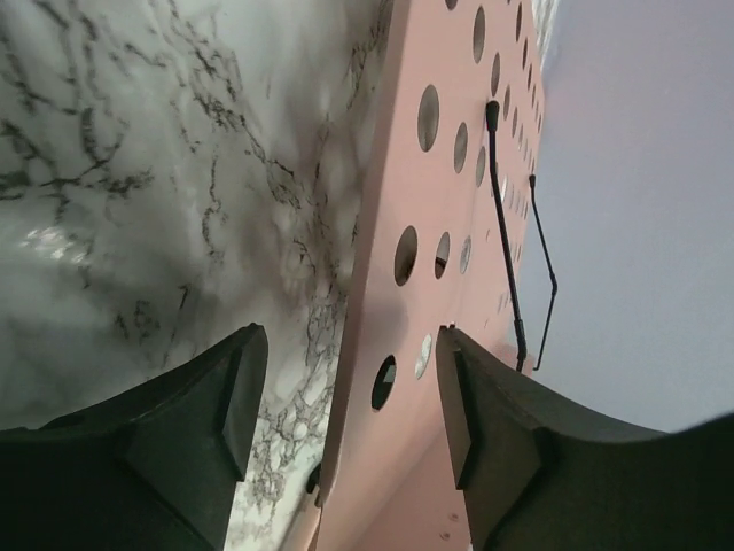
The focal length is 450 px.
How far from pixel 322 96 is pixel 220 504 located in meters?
0.12

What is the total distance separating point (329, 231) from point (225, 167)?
0.07 meters

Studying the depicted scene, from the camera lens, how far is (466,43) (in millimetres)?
157

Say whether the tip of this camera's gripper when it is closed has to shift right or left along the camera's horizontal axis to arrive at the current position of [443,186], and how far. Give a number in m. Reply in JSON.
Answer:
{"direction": "right", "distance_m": 0.033}

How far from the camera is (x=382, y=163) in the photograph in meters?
0.12

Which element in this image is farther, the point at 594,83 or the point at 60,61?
the point at 594,83

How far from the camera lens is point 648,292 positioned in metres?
0.58

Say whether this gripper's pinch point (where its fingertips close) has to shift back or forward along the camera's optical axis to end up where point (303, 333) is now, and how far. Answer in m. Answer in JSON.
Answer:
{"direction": "forward", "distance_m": 0.064}

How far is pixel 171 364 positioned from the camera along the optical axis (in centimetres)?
14.0

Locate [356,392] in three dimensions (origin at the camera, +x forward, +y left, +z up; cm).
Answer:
(13.0, 0.4, -3.2)

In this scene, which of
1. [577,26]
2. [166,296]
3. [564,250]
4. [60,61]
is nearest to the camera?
[60,61]

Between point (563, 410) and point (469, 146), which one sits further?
point (469, 146)

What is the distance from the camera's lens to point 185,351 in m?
0.14

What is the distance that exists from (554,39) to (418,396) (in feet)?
1.21

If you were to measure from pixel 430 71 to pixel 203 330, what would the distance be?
0.350 feet

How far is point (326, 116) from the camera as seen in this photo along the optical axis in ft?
0.50

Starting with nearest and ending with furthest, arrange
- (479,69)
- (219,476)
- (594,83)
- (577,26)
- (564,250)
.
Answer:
(219,476) → (479,69) → (577,26) → (594,83) → (564,250)

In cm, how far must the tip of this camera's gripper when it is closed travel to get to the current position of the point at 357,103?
8.6

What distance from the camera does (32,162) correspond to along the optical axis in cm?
8.1

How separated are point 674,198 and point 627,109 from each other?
0.372 ft

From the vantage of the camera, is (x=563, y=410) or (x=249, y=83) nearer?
(x=563, y=410)

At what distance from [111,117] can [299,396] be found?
0.18 m

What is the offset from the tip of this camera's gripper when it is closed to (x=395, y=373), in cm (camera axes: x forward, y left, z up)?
(0.9, -1.5, -1.4)

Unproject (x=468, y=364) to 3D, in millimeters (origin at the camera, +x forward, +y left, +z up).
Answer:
(107, -23, -20)

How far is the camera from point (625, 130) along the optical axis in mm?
430

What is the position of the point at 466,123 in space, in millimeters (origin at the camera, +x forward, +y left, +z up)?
(177, -38, 62)

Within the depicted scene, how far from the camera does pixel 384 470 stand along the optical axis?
17.1 cm
